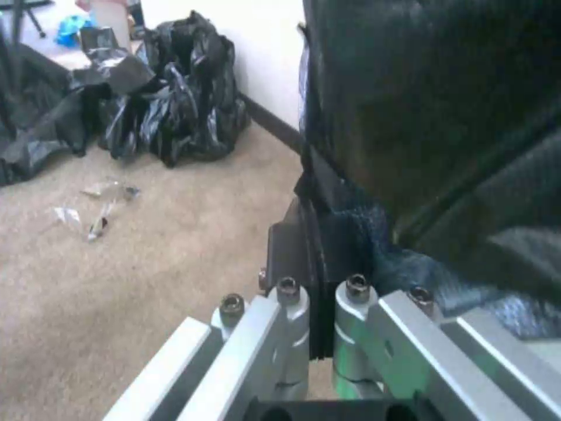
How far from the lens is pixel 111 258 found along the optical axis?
575mm

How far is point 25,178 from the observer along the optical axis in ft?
2.414

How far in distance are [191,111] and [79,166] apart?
1.141 ft

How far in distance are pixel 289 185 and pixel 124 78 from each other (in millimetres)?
509

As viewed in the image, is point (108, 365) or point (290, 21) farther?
point (290, 21)

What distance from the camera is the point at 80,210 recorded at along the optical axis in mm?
664

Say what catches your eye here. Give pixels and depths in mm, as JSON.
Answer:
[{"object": "mound", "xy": [170, 111], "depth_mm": 791}]

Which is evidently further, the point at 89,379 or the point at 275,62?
the point at 275,62

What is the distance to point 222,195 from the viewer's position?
0.721m

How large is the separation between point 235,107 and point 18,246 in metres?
0.545

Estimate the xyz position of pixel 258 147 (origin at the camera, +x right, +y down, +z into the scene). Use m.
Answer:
(-0.069, -0.146, 0.878)

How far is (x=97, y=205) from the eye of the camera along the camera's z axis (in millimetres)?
678

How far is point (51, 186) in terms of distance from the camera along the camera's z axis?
0.720 metres

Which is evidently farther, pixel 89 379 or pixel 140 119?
pixel 140 119

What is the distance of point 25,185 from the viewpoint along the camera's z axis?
72.1 centimetres

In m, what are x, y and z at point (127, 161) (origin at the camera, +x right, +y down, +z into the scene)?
(-0.436, -0.104, 0.802)

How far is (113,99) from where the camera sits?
776 mm

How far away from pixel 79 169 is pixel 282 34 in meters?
0.621
